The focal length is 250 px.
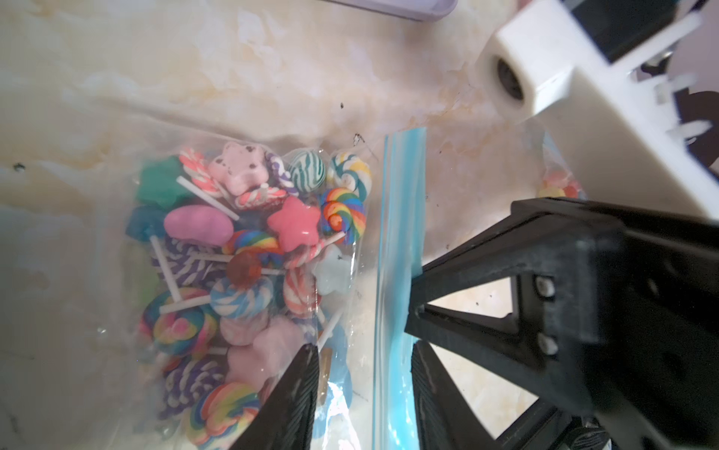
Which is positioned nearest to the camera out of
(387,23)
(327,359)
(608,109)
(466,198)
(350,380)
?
(608,109)

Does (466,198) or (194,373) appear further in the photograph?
(466,198)

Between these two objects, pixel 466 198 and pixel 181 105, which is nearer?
pixel 181 105

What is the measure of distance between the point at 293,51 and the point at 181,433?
186mm

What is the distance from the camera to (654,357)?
0.075 m

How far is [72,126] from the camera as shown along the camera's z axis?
100 millimetres

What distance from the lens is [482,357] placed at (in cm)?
10.4

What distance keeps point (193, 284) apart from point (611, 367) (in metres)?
0.156

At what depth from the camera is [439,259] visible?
4.77 inches

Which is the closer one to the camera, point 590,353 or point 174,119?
point 590,353

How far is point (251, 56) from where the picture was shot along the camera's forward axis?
133 mm

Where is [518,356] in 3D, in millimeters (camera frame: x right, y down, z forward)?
(63, 52, 101)

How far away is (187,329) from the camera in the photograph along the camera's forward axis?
0.102 m

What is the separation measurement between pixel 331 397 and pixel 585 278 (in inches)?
5.11

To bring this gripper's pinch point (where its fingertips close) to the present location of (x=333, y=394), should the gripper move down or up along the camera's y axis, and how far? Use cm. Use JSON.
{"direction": "down", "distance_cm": 4.1}

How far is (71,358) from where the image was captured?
9.7 centimetres

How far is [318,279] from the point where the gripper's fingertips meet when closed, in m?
0.037

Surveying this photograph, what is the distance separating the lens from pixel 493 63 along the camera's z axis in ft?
0.303

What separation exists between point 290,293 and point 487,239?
0.300ft

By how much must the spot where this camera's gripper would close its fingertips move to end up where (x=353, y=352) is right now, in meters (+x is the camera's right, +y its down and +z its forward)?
(-0.005, 0.026, 0.057)

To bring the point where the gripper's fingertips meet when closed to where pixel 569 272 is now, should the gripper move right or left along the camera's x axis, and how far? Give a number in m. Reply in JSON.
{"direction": "right", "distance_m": 0.070}

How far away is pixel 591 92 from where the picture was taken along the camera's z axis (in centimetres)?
8.0

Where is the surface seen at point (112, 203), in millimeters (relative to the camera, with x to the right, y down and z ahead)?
(-104, -6, 105)

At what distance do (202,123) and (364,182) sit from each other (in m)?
0.083

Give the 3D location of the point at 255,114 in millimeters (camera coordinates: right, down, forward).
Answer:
(-55, -51, 132)

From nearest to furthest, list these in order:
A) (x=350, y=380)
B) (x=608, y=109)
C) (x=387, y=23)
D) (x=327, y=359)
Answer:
(x=608, y=109) → (x=327, y=359) → (x=350, y=380) → (x=387, y=23)

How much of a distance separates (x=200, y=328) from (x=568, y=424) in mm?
342
